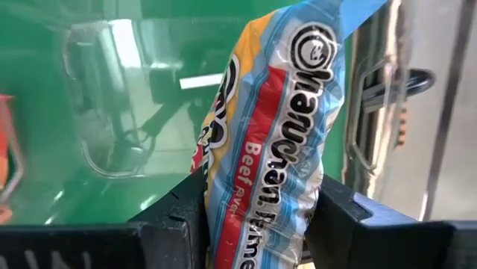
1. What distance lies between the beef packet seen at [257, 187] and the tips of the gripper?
The beef packet seen at [257, 187] is 40 millimetres away.
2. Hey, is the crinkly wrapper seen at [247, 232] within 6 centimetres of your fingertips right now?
yes
